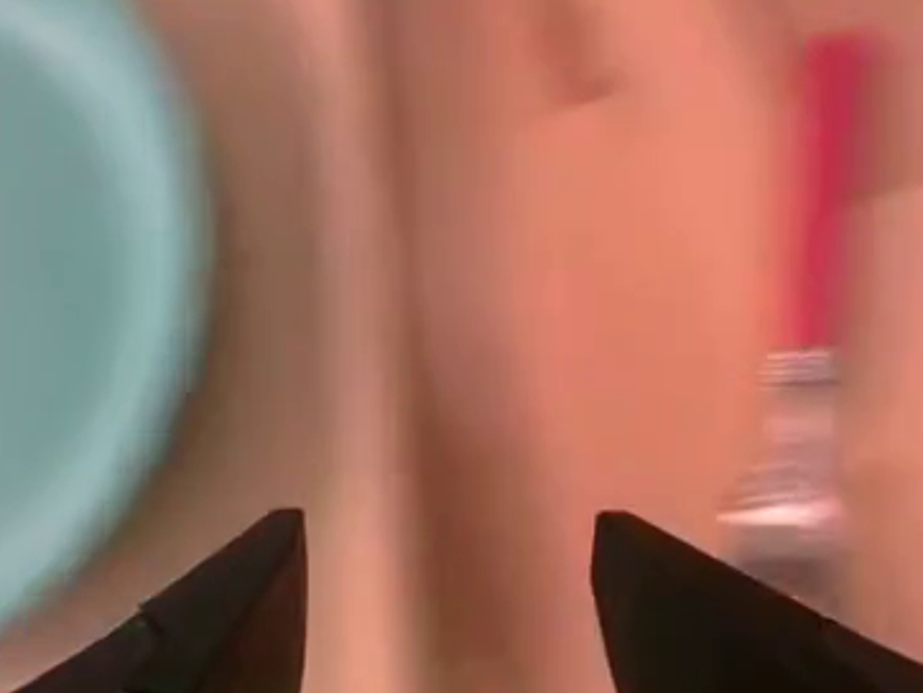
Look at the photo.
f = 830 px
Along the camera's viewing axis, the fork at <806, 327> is 23.1cm out.
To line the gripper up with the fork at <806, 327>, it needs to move 10.5cm to the right.
